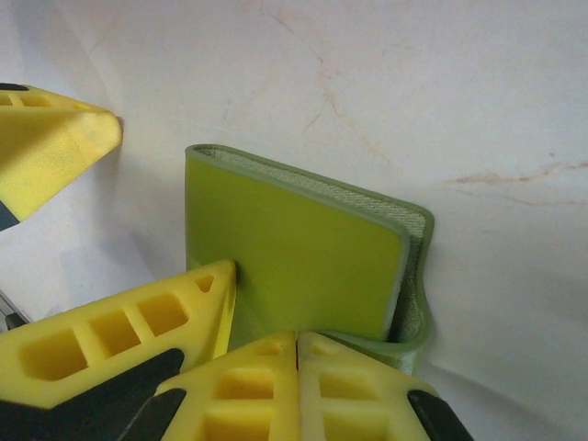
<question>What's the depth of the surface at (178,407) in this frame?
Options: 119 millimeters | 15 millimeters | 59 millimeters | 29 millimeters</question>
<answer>59 millimeters</answer>
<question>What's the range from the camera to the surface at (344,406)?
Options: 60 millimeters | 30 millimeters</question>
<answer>60 millimeters</answer>
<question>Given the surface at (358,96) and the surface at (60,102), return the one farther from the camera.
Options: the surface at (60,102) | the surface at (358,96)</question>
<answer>the surface at (60,102)</answer>
